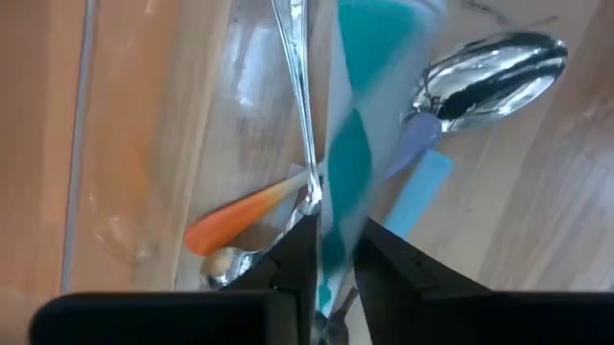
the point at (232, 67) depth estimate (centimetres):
16.2
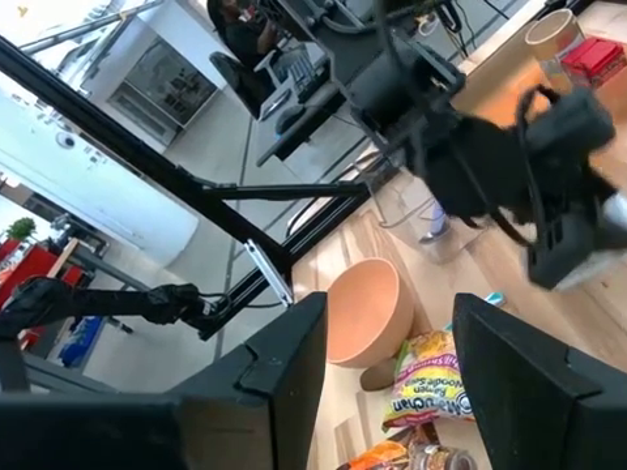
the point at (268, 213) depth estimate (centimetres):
312.1
